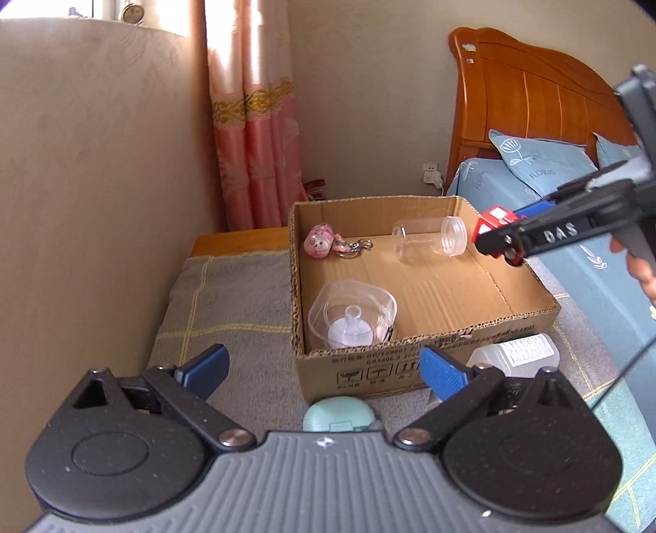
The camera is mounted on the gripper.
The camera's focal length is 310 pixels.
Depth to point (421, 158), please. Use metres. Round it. 1.35 metres.
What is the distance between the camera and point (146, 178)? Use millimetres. 336 millimetres.
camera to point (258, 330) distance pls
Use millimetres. 319 millimetres.
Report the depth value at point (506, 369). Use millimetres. 205 millimetres.
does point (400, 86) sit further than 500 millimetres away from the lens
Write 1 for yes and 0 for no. 1
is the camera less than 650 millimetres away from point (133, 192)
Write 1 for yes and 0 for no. 1
